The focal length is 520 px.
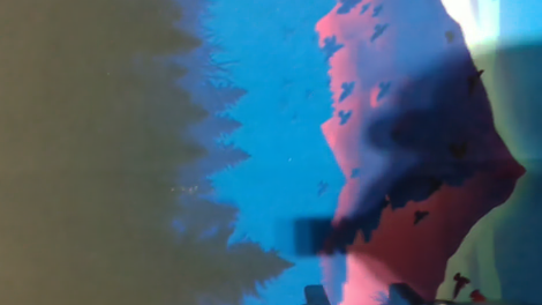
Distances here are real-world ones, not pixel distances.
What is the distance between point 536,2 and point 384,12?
114 millimetres

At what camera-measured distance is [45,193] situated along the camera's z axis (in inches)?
15.47

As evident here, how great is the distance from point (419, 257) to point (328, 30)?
18.4 cm

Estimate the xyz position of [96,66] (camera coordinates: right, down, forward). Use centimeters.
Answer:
(-13.1, -6.4, 39.6)

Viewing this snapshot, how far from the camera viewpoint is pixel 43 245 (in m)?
0.392

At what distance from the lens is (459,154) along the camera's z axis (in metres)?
0.395

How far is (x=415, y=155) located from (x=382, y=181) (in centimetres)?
3.2

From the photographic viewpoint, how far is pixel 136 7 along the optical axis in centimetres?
39.8

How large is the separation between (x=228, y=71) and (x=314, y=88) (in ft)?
0.216

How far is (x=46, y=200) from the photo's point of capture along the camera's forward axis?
39.3cm

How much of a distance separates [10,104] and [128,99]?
87mm

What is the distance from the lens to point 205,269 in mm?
394

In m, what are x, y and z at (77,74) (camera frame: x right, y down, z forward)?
(-0.145, -0.058, 0.396)

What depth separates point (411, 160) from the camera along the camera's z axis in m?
0.394

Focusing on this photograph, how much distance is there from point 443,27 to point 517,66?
6.3 cm

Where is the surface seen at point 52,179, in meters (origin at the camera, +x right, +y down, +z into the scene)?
(-0.165, 0.021, 0.393)

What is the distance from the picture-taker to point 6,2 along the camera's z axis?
0.396 metres

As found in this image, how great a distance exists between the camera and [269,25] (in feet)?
1.308
